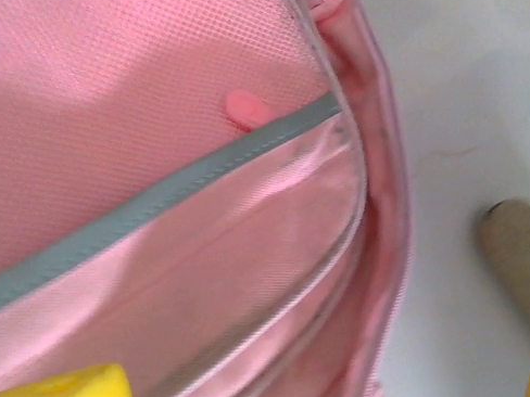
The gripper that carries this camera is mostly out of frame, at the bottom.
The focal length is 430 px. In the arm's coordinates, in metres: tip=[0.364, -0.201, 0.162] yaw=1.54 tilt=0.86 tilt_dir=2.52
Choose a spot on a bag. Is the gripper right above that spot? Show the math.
Bag: at (256, 93)
Where the gripper would land: (222, 365)
Error right in the image ~ 0.006 m
Error up in the image ~ 0.102 m
Image right, in the arm's axes = (cos(yaw), sin(yaw)) = (cos(1.54), sin(1.54)) = (0.031, 1.000)
Image up, in the arm's axes = (-sin(yaw), cos(yaw)) = (-1.000, 0.031)
Move = error right * image right + error up * image up = 0.006 * (0.031, 1.000) + 0.102 * (-1.000, 0.031) = (-0.102, 0.009) m
New position = tip + move = (0.364, -0.201) + (-0.102, 0.009) = (0.262, -0.192) m
Length of the move = sqrt((-0.102)**2 + 0.009**2) = 0.102 m
Lined up (within 0.02 m)? 0.102 >= 0.02, so no
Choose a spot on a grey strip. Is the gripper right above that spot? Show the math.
Grey strip: at (205, 175)
Where the gripper would land: (222, 365)
Error right in the image ~ -0.012 m
Error up in the image ~ 0.066 m
Image right, in the arm's axes = (cos(yaw), sin(yaw)) = (cos(1.54), sin(1.54)) = (0.031, 1.000)
Image up, in the arm's axes = (-sin(yaw), cos(yaw)) = (-1.000, 0.031)
Move = error right * image right + error up * image up = -0.012 * (0.031, 1.000) + 0.066 * (-1.000, 0.031) = (-0.066, -0.010) m
New position = tip + move = (0.364, -0.201) + (-0.066, -0.010) = (0.298, -0.211) m
Length of the move = sqrt((-0.066)**2 + (-0.010)**2) = 0.067 m
Lined up (within 0.02 m)? 0.067 >= 0.02, so no
